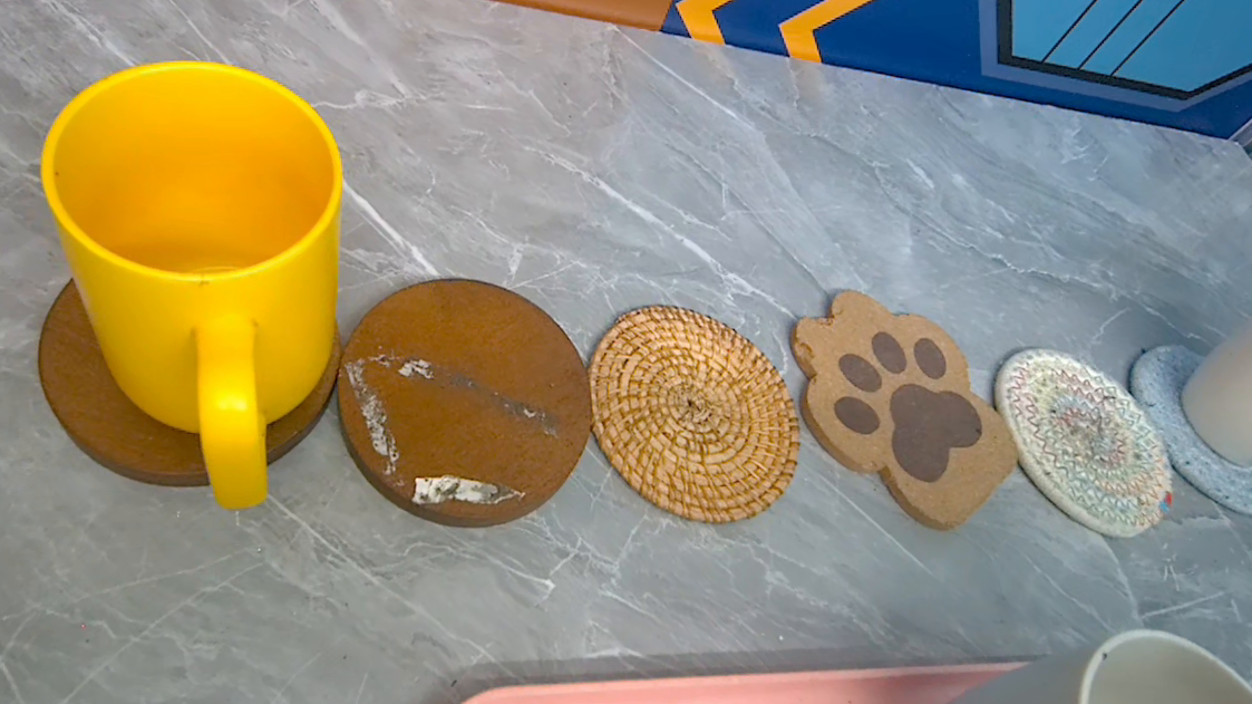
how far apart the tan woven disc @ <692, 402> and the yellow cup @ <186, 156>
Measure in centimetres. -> About 23.2 cm
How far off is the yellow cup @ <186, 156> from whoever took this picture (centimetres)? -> About 25.7 cm
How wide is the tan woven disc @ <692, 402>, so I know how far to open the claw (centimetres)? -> About 10.6 cm
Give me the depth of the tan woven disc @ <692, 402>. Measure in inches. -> About 14.0 in
